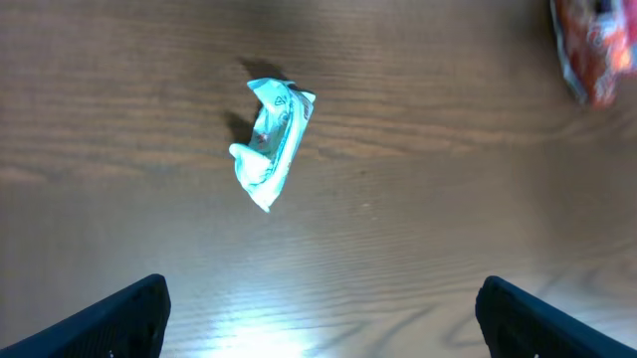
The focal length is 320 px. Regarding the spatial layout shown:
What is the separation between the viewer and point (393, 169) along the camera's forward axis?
0.365 metres

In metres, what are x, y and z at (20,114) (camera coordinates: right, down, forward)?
(-0.251, -0.054, 0.267)

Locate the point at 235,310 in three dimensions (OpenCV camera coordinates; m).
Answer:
(-0.084, 0.128, 0.315)

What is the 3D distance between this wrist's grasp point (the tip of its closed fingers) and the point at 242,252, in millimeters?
238

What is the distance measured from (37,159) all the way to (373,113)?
1.038 feet

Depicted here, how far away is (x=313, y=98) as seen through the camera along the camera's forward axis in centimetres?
33.5

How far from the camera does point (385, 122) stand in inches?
14.30

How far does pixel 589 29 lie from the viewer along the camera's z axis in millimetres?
405

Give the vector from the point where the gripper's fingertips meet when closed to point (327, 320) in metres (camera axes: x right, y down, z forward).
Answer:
(0.008, 0.115, 0.246)

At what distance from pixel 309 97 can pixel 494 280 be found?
0.897ft

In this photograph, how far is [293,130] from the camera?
284mm

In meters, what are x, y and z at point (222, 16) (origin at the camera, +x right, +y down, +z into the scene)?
(-0.096, -0.160, 0.314)

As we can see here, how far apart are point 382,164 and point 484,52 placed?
7.96 inches

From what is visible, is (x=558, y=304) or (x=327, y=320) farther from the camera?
(x=558, y=304)

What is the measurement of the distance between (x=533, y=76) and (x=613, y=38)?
0.105 m

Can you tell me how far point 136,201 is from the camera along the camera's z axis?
291 millimetres

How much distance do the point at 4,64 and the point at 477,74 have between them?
47.6 centimetres

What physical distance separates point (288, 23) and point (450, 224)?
291 mm

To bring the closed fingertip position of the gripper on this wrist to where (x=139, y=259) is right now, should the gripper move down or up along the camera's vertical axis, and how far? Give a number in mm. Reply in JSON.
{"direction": "down", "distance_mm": 38}

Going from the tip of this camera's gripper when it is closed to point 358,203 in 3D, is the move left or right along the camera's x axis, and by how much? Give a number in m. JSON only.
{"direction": "right", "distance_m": 0.042}

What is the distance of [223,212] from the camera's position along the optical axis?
1.026ft

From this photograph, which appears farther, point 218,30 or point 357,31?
point 357,31

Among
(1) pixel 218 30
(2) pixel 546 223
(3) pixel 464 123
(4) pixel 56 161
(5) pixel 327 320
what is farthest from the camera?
(2) pixel 546 223

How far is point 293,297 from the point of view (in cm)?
33.1

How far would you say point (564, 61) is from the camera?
430 mm

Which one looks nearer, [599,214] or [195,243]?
[195,243]

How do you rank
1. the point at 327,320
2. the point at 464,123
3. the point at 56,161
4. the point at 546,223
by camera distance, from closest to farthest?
the point at 56,161 < the point at 327,320 < the point at 464,123 < the point at 546,223
